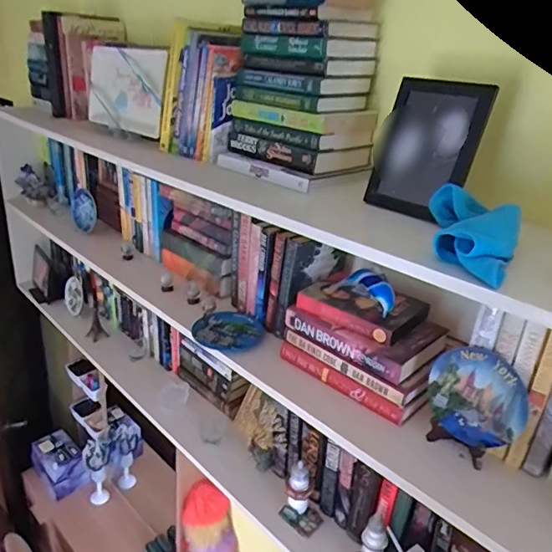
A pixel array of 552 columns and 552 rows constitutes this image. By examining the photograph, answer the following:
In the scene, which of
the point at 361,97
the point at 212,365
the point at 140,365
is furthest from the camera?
the point at 140,365

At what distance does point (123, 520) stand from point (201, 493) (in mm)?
393

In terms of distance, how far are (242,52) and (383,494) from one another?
2.709ft

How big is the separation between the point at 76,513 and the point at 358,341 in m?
1.501

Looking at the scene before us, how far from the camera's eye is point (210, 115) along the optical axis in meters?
0.954

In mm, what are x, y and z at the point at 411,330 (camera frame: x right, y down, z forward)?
(220, 89, 797)

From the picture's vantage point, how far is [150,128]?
1.143 m

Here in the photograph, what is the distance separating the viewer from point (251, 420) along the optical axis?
1.058 meters

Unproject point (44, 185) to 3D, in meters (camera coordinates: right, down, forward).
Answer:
(-0.696, -0.273, 1.483)

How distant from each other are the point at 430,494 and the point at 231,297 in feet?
1.801

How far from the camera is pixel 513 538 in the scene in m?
0.700

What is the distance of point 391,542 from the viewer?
0.843 m

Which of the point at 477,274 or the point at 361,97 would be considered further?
the point at 361,97

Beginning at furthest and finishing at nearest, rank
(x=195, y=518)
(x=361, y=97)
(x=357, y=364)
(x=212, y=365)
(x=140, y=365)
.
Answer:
1. (x=195, y=518)
2. (x=140, y=365)
3. (x=212, y=365)
4. (x=361, y=97)
5. (x=357, y=364)

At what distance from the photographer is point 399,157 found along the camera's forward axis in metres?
0.753

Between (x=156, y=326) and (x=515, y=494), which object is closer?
(x=515, y=494)

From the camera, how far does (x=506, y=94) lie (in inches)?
29.02

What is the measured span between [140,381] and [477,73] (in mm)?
1090

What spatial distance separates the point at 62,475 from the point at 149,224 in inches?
43.37

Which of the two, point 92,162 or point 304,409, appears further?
point 92,162

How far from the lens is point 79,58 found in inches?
51.54

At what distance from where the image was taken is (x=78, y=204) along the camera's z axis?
1306 mm

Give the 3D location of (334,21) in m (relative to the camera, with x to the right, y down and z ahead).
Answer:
(0.092, -0.396, 0.767)
